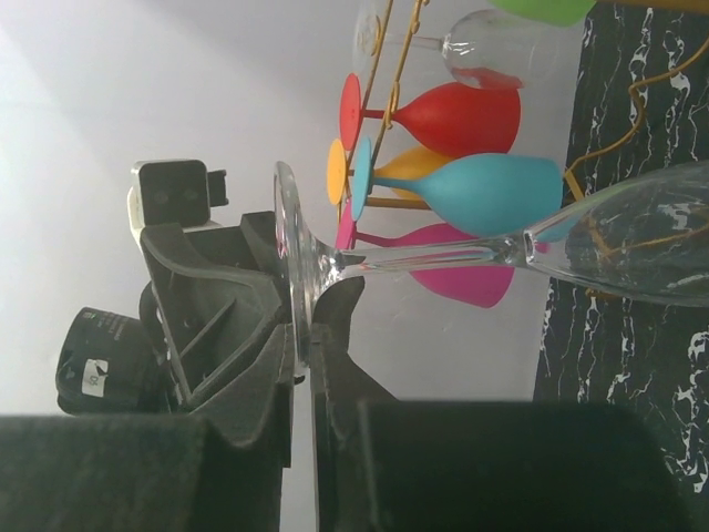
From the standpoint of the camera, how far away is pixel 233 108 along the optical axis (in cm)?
67.9

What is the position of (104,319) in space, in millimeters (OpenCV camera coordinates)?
(-160, 34, 293)

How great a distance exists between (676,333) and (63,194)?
77.2cm

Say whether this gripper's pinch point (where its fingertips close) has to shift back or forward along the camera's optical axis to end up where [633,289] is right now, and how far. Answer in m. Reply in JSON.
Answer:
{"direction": "forward", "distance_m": 0.023}

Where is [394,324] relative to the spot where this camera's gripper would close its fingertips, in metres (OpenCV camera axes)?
(0.077, 0.070, 0.612)

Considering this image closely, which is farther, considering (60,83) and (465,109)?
(60,83)

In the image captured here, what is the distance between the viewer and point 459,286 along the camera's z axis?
1.604ft

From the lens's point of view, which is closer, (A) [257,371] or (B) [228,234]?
(A) [257,371]

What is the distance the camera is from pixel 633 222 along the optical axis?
0.166m

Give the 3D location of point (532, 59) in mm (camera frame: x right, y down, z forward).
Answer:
(164, -193, 464)

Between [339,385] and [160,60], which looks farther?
[160,60]

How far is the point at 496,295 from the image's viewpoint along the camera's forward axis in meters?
0.491

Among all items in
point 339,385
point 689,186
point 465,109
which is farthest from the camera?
point 465,109

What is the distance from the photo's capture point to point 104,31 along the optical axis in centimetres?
63.5

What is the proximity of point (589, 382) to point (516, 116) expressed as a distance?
13.78 inches

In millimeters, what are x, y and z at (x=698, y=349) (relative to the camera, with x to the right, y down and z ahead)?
(327, 80, 485)

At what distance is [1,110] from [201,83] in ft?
0.912

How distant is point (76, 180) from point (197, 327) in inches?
21.68

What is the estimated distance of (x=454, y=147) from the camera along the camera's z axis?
500 millimetres

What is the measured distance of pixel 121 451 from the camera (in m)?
0.030

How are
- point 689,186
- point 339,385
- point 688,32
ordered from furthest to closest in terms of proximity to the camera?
point 688,32, point 689,186, point 339,385

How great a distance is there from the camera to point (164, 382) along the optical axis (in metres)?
0.304

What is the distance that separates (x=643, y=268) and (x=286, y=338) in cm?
12.1

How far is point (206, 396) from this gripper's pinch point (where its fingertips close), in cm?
8.4

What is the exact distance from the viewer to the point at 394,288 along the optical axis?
75.3 cm

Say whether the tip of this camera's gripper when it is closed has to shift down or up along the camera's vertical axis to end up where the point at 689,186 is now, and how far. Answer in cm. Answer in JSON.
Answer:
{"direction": "up", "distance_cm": 4.7}

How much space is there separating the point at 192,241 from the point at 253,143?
46.0 cm
